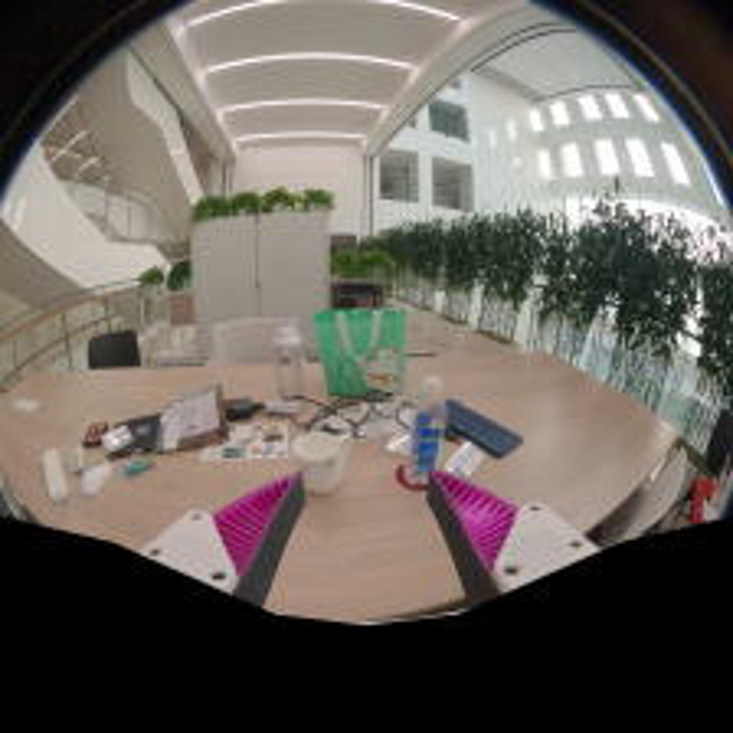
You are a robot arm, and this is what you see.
1. Please compare the green bag at (361, 345) and the light wooden table at (361, 541) and say which is nearer to the camera.
A. the light wooden table
B. the green bag
A
2. Please compare the white cup at (325, 463) and the point at (214, 394) and say which is nearer to the camera.
A. the point at (214, 394)
B. the white cup at (325, 463)
B
3. Please compare the point at (227, 292) and the point at (561, 345) and say which is nearer to the camera.
A. the point at (227, 292)
B. the point at (561, 345)
B
4. Please compare the point at (292, 417) and the point at (273, 211) and say which is nearer to the camera.
A. the point at (292, 417)
B. the point at (273, 211)
A
5. Please compare the point at (580, 325) and the point at (338, 256) and say which is nearer to the camera.
A. the point at (338, 256)
B. the point at (580, 325)
B
6. Estimate the distance that separates the light wooden table at (361, 541) and the point at (338, 256).
A. 3.09 m
B. 22.03 m
C. 5.94 m
D. 11.44 m
A
7. Find the distance between the white cup at (325, 463) and the green bag at (361, 345).
A. 0.43 m
B. 0.28 m
C. 0.12 m
D. 0.18 m
A
8. Find the real distance, not the image one, between the point at (580, 325) and the point at (292, 417).
A. 4.79 m
B. 2.62 m
B
